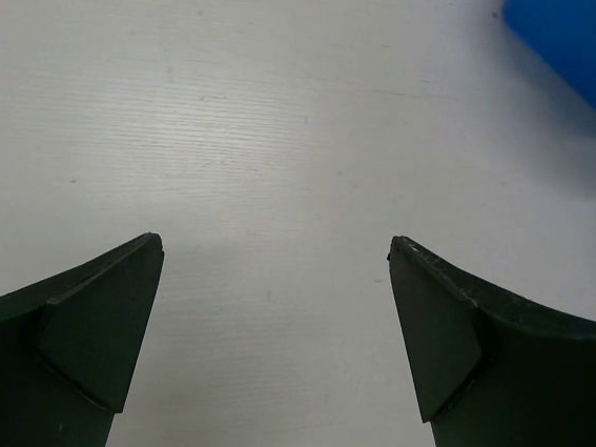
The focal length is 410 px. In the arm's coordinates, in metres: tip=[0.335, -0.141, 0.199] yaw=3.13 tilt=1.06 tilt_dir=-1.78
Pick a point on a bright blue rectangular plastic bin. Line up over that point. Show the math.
Bright blue rectangular plastic bin: at (568, 5)
Spot straight below the gripper: (205, 251)
Gap right in the picture ≈ 0.309 m
Gap up in the picture ≈ 0.224 m
Picture right, in the arm's axes = (cos(yaw), sin(yaw)) = (cos(3.13), sin(3.13)) = (-1.000, 0.012)
Picture up, in the arm's axes = (-sin(yaw), cos(yaw)) = (-0.012, -1.000)
Move = gap right · picture right + gap up · picture up = 0.309 · (-1.000, 0.012) + 0.224 · (-0.012, -1.000) = (-0.312, -0.220) m
Goal = tip + move = (0.335, -0.141) + (-0.312, -0.220) = (0.023, -0.361) m
Length of the move = √((-0.312)² + (-0.220)²) = 0.382 m
Lined up before the move (within 0.02 m)? 0.382 ≥ 0.02, so no
